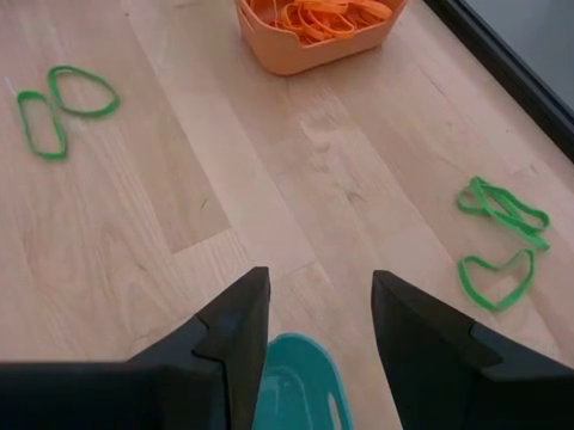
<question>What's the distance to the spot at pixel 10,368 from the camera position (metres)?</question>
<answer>The depth is 0.035 metres.</answer>
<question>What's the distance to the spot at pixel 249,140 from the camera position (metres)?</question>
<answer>The depth is 0.330 metres.</answer>
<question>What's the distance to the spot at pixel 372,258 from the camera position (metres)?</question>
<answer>The depth is 0.293 metres.</answer>
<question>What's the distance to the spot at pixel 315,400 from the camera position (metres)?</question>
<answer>The depth is 0.225 metres.</answer>
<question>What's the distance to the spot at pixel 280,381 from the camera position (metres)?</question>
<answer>The depth is 0.236 metres.</answer>
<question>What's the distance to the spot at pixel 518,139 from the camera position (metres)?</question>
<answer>The depth is 0.351 metres.</answer>
